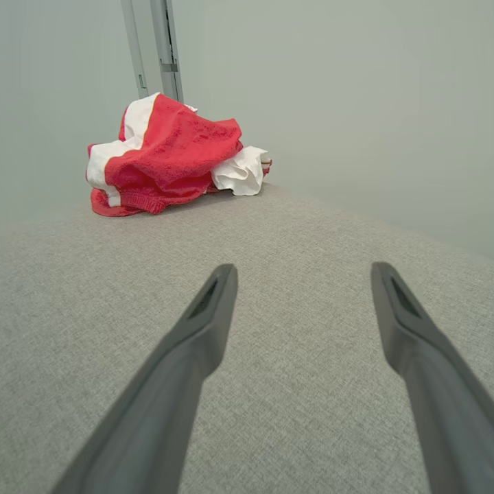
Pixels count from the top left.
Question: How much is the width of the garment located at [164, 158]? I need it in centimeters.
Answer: It's about 20.4cm across.

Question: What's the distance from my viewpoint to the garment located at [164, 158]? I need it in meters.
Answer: Somewhere near 0.392m.

